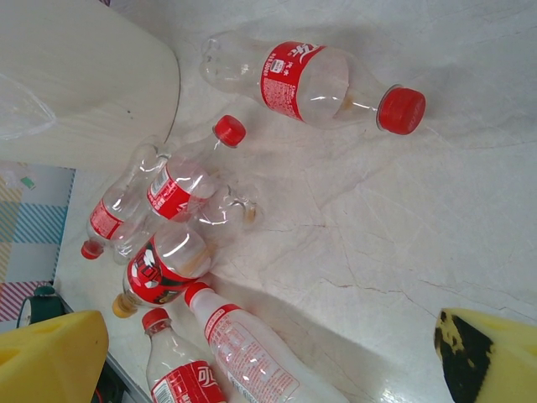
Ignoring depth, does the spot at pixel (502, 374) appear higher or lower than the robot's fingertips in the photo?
lower

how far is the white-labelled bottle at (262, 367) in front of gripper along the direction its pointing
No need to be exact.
roughly 10 centimeters

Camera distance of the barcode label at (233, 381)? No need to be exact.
roughly 27 centimeters

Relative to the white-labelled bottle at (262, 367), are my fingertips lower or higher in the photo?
higher

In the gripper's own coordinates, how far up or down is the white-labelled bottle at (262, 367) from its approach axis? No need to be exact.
15 centimeters down

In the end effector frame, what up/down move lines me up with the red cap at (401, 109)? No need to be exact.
3 centimeters up

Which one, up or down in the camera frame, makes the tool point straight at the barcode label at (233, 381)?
down

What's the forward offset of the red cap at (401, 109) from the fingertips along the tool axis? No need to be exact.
roughly 15 centimeters

